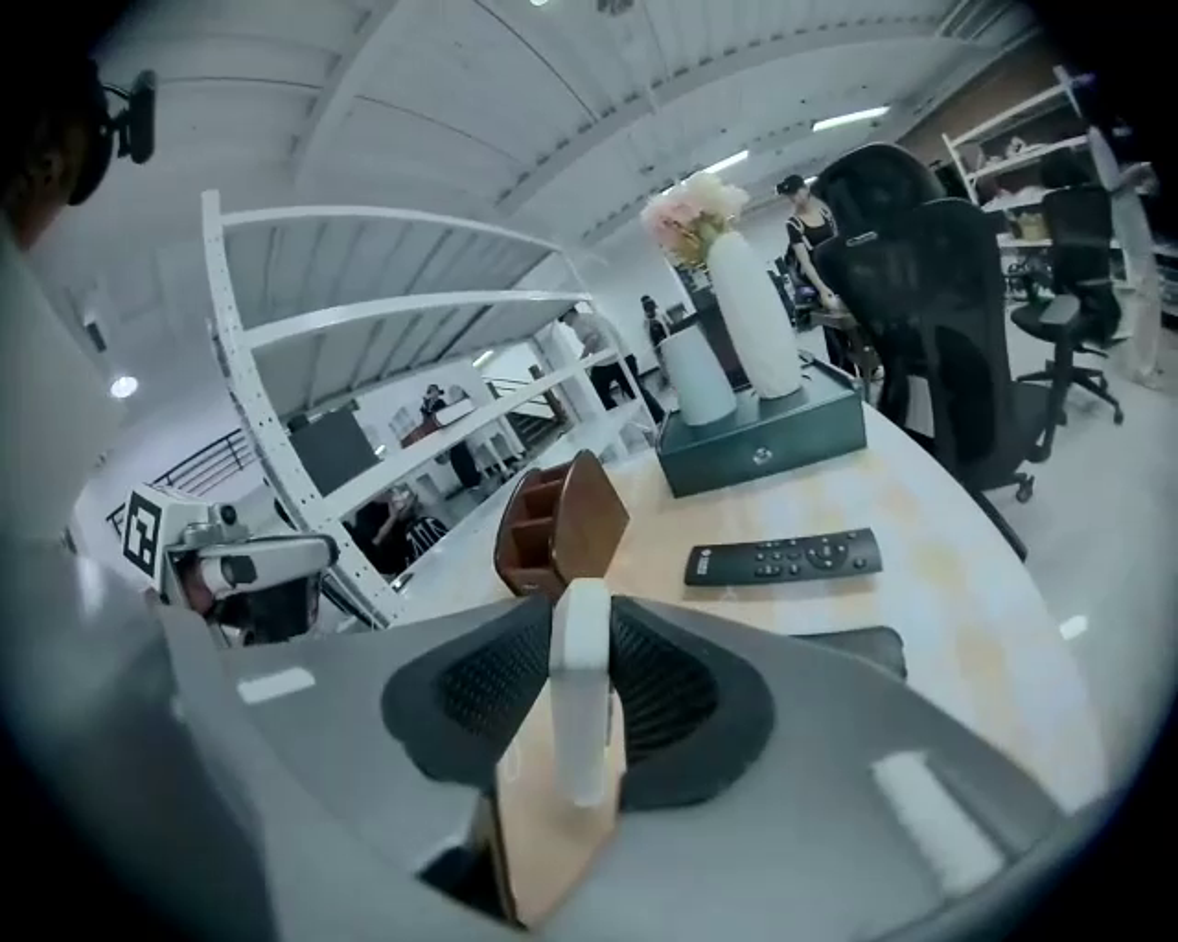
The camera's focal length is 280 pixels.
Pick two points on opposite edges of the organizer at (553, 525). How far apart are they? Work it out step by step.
Real size ≈ 17.5 cm
Opposite edges: (493, 557), (620, 498)
Size in pixels = √((620 - 493)² + (557 - 498)²) = 140 px
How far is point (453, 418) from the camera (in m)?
0.736
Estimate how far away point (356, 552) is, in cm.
46.2
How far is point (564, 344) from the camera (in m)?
2.182
